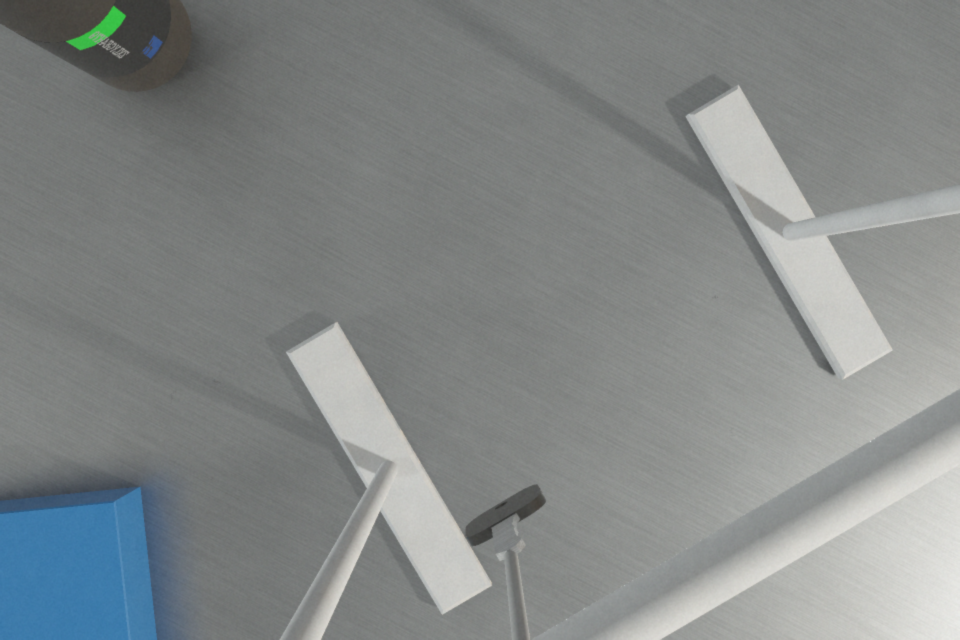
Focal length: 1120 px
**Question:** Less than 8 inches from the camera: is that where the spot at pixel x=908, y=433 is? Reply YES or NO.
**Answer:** YES.

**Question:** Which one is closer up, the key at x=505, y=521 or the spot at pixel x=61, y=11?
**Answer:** key at x=505, y=521

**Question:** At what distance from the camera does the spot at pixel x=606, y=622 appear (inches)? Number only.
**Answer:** 6.6

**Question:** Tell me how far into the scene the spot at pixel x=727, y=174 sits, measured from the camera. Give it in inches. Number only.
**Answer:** 22.7

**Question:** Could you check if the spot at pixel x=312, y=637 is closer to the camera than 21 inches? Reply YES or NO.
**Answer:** YES.

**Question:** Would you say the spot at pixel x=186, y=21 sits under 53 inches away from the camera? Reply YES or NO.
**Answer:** YES.

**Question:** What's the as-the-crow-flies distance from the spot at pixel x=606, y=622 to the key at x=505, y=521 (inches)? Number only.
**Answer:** 4.5

